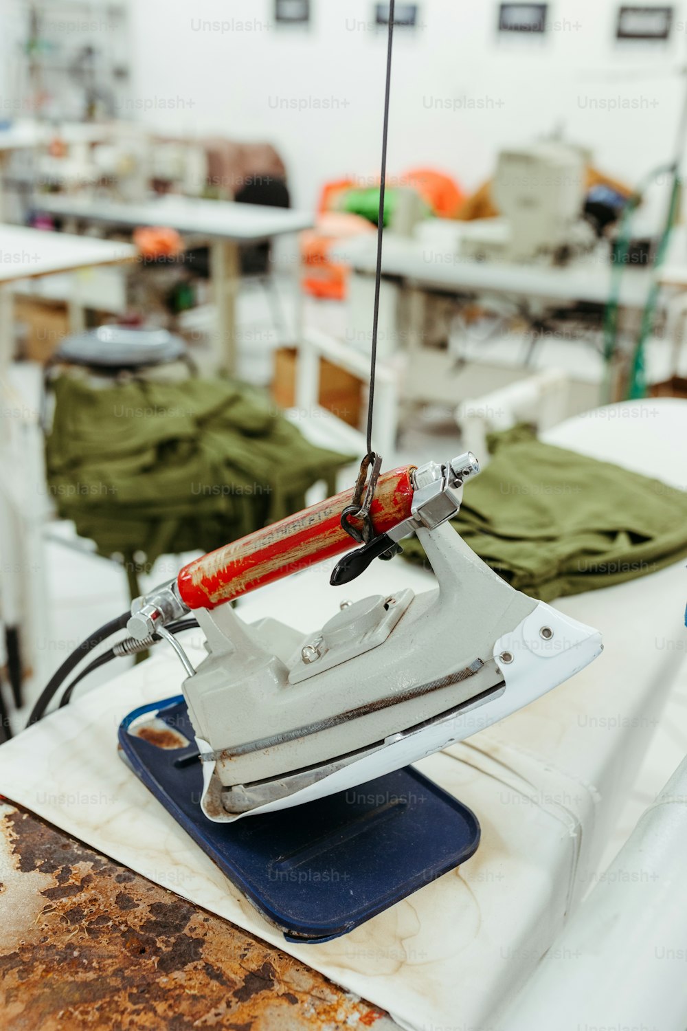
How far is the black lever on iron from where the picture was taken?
74.3 centimetres

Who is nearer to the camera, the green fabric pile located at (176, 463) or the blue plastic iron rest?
the blue plastic iron rest

